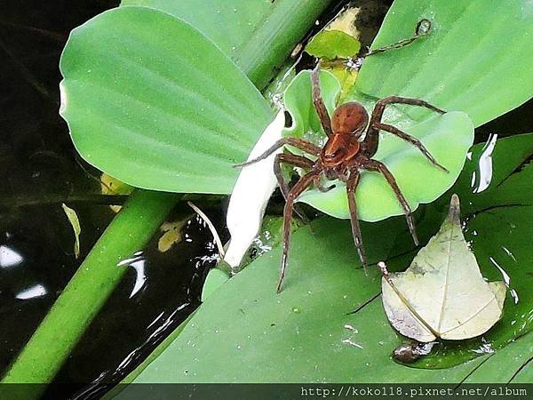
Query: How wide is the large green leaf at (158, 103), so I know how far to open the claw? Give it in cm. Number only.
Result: 4.4
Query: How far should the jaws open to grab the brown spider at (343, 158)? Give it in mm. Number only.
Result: 51
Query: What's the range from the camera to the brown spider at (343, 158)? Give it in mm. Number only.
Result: 273
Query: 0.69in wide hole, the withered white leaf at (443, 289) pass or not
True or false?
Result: False
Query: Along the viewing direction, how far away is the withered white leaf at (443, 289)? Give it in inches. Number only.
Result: 9.7
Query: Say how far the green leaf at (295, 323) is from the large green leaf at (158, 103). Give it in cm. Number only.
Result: 7.0
